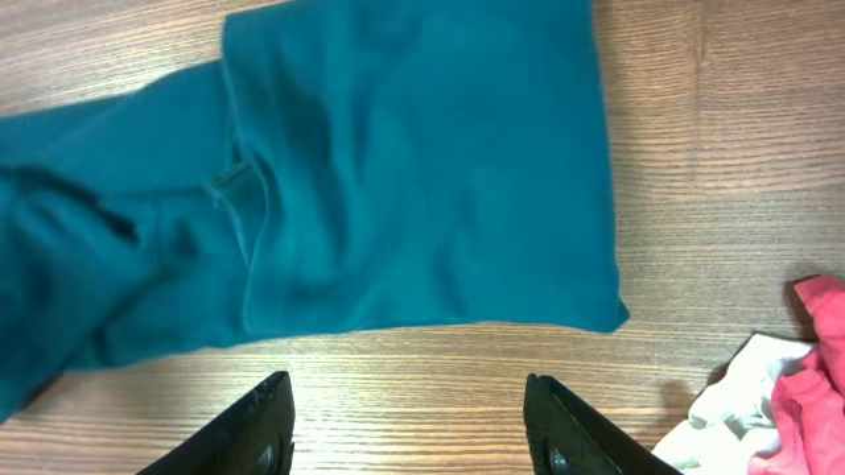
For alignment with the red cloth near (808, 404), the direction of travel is right.
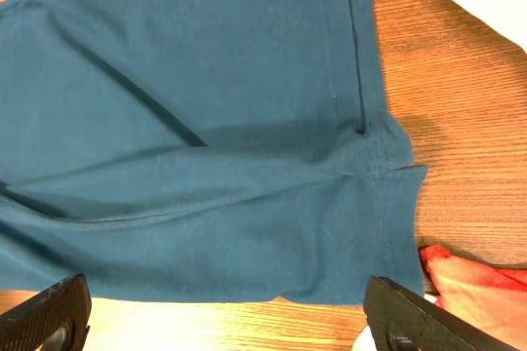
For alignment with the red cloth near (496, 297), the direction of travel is right.
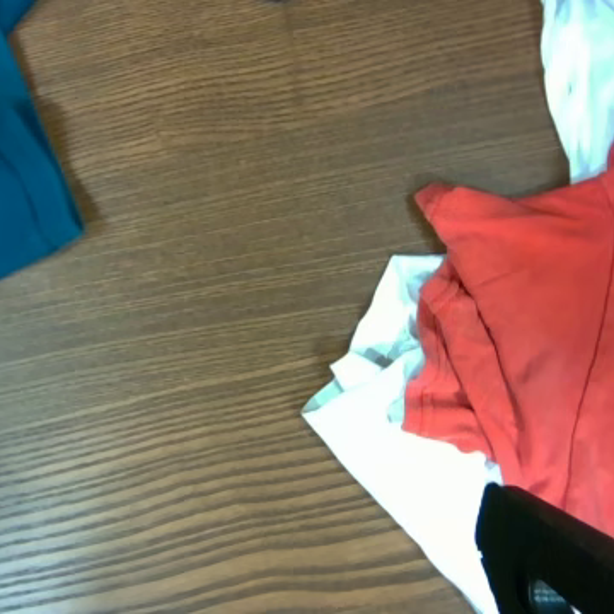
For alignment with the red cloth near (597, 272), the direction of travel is right.
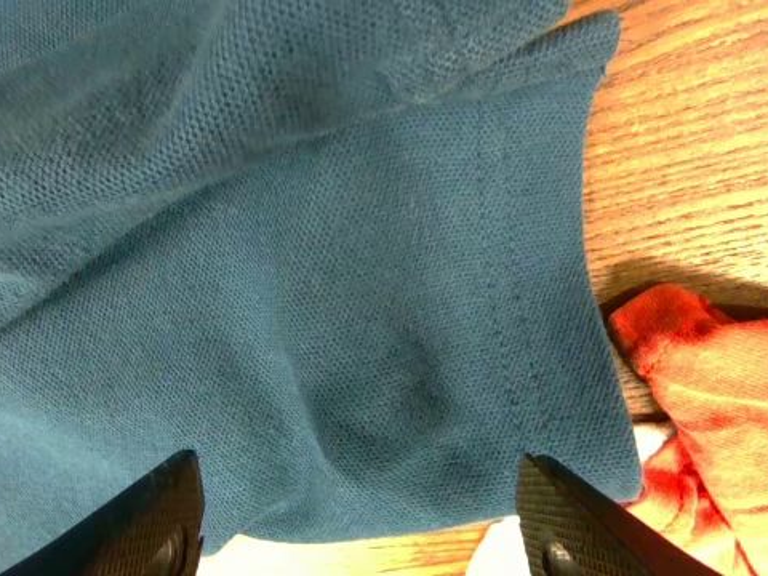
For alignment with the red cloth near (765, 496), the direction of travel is right.
